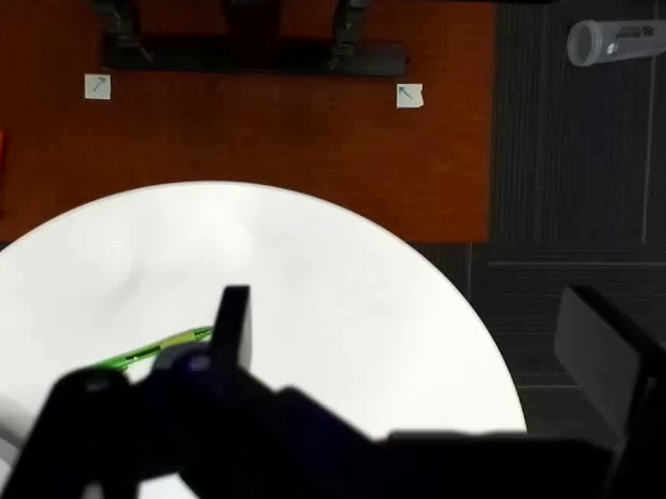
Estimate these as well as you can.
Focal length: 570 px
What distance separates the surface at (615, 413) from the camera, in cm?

13.7 centimetres

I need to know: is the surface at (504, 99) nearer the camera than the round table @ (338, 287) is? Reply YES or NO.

NO

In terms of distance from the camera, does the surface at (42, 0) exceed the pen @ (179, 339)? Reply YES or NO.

YES

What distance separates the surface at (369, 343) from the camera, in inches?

20.9 inches

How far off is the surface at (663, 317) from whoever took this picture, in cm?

141.3 centimetres

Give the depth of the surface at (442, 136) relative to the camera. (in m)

1.270 metres

